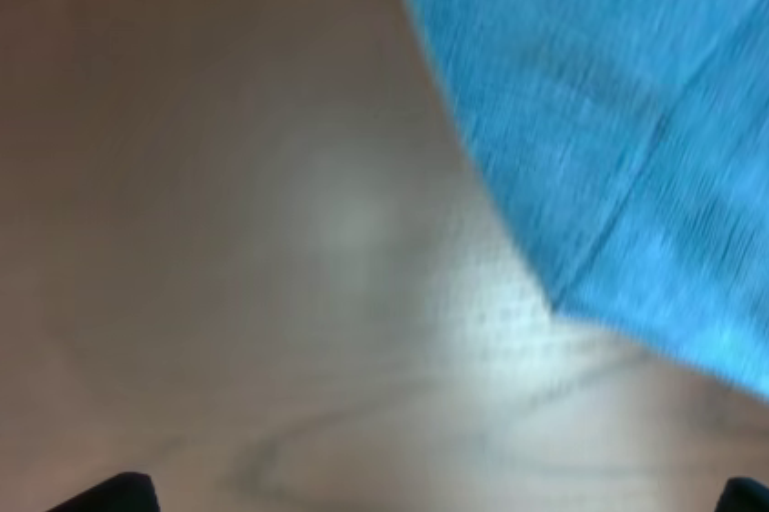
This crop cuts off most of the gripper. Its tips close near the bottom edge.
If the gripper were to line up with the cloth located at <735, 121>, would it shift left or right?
right
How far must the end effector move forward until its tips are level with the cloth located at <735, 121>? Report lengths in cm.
about 11.3 cm
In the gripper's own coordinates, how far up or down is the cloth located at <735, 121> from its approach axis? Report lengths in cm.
up: 4.2 cm
